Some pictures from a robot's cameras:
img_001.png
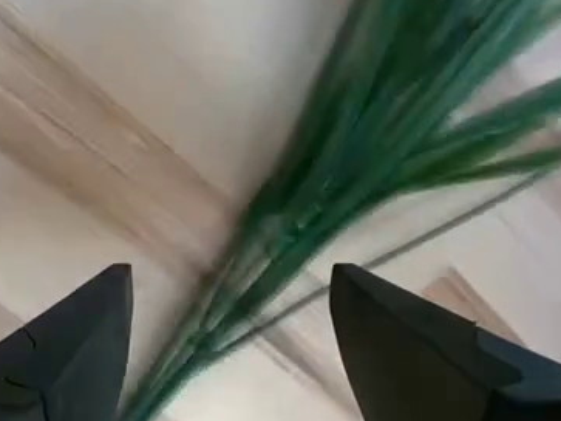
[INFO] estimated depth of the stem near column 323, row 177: 13.1 centimeters.
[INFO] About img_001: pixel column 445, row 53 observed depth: 12.7 centimeters.
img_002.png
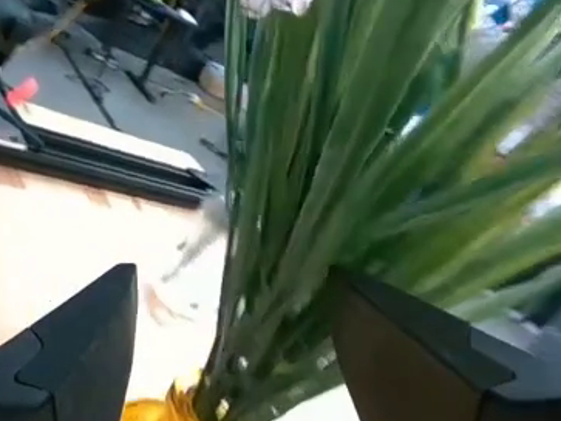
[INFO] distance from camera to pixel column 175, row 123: 418.2 centimeters.
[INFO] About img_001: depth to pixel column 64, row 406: 5.9 centimeters.
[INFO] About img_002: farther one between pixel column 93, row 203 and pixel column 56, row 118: Pixel column 56, row 118.
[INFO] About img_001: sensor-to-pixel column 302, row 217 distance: 13.5 centimeters.
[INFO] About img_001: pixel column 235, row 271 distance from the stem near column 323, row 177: 3.6 centimeters.
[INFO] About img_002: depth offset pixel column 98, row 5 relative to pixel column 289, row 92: 24.5 centimeters.
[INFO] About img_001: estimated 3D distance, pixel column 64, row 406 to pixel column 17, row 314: 8.4 centimeters.
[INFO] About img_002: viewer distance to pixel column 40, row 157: 45.7 centimeters.
